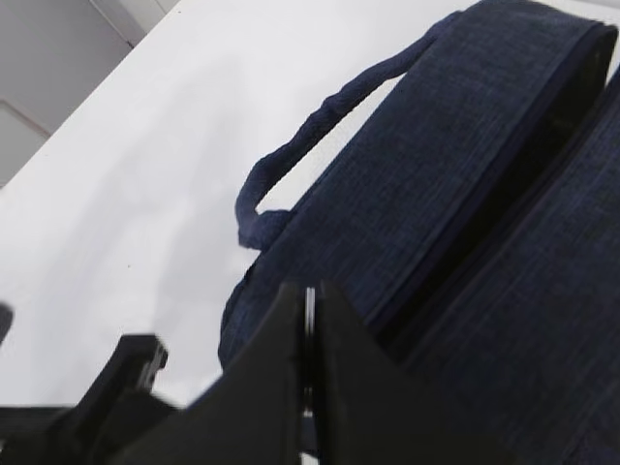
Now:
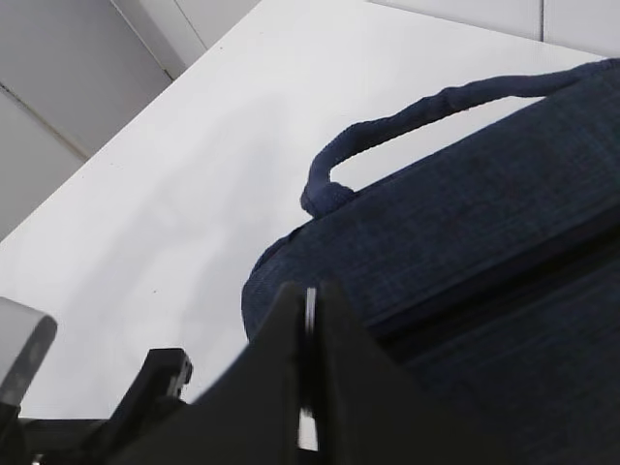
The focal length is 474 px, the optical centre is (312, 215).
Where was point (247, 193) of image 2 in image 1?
[213, 161]
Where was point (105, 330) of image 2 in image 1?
[77, 310]
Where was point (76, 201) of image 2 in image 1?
[38, 181]
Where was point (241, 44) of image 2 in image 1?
[199, 6]
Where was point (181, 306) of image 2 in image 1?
[153, 280]
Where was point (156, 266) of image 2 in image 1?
[125, 242]
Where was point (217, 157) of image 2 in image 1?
[180, 126]
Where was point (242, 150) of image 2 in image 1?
[206, 118]
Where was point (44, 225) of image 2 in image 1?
[7, 208]
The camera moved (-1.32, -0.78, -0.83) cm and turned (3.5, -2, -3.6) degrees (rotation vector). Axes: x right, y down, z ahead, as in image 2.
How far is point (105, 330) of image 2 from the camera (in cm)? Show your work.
Same point in image 1: (77, 310)
Lens distortion: small
Corrected for the turn = (77, 310) rotated by (-3.5, 2, 3.6) degrees = (88, 324)
Shift in x = 88 - 105 = -17 px
Pixels from centre = 88 - 312 = -224 px
Depth = (focal length * move right - pixels from centre * move ahead) / shift = (474 * (-1.32) - (-224) * (-0.83)) / (-17) = (-625.68 - 185.92) / (-17) = -811.6 / (-17) = 47.7 cm
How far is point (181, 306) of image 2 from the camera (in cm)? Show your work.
Same point in image 1: (153, 280)
Lens distortion: small
Corrected for the turn = (153, 280) rotated by (-3.5, 2, 3.6) degrees = (165, 299)
Shift in x = 165 - 181 = -16 px
Pixels from centre = 165 - 312 = -147 px
Depth = (focal length * move right - pixels from centre * move ahead) / shift = (474 * (-1.32) - (-147) * (-0.83)) / (-16) = (-625.68 - 122.01) / (-16) = -747.69 / (-16) = 46.7 cm
